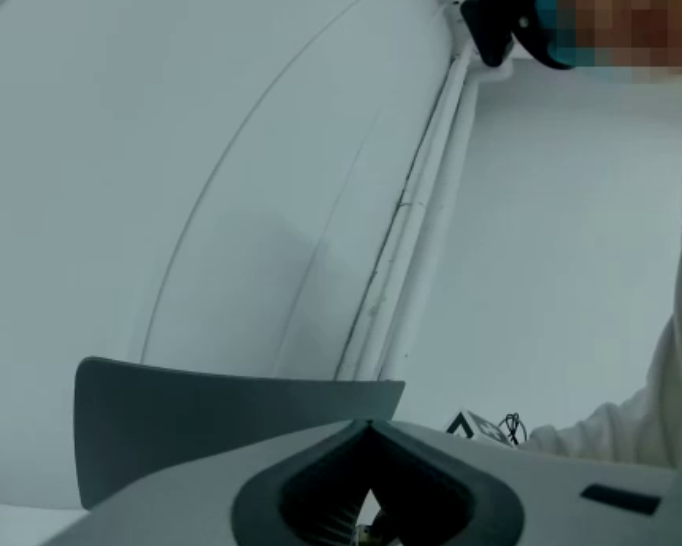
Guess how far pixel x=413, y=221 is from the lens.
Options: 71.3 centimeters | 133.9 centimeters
71.3 centimeters
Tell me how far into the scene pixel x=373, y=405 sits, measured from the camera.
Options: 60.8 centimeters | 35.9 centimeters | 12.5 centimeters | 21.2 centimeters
60.8 centimeters
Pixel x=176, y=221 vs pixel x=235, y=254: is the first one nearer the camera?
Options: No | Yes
Yes
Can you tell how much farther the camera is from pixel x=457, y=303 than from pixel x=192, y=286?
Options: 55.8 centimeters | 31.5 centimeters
55.8 centimeters
